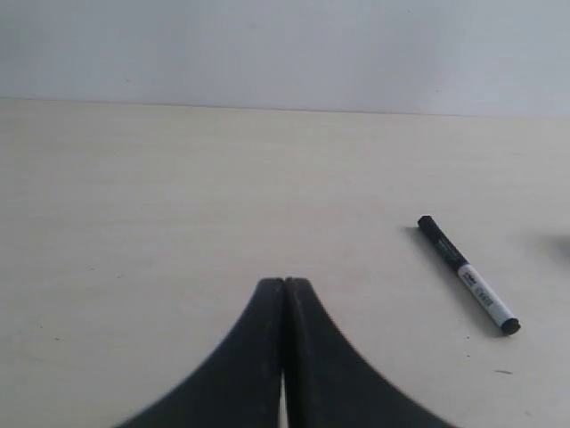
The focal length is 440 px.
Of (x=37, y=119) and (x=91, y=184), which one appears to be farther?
(x=37, y=119)

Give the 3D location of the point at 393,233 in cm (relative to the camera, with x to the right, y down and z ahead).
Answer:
(11.4, 4.0, 45.7)

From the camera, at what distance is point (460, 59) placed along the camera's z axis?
714mm

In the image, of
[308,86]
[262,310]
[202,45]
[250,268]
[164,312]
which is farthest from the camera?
[308,86]

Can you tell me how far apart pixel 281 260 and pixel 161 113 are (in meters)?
0.34

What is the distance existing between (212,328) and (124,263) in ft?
0.33

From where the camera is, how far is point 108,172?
1.590 feet

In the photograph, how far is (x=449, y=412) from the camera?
0.972 ft

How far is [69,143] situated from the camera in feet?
1.73

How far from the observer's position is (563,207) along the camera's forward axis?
54.9 centimetres

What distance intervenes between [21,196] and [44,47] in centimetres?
25.7

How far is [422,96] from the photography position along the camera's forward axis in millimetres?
740

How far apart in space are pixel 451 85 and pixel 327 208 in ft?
1.31

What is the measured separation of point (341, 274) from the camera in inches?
15.56

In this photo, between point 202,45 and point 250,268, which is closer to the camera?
point 250,268

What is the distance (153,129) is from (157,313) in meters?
0.32

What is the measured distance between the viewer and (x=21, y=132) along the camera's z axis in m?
0.54

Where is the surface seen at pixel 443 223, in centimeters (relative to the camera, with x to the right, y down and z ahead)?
(17.6, 3.2, 48.5)

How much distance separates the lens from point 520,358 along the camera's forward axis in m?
0.34

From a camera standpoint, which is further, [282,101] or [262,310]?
[282,101]

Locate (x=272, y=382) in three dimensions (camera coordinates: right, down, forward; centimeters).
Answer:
(-0.2, 3.0, 7.1)

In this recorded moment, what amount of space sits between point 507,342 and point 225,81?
495 mm

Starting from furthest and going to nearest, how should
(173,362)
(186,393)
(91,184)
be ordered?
(91,184), (173,362), (186,393)
